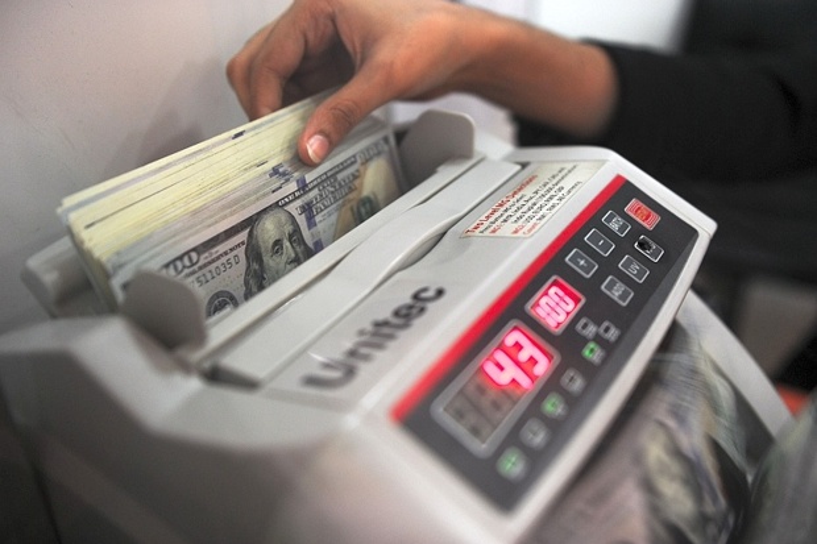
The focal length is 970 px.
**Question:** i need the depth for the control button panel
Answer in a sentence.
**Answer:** It's about 371 mm away.

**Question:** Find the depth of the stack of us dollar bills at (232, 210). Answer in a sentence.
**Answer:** I'd say 424 mm.

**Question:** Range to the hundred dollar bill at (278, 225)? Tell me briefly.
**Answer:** 443 mm, roughly.

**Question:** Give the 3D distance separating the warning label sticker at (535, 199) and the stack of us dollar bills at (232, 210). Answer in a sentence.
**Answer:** The distance is about 136 mm.

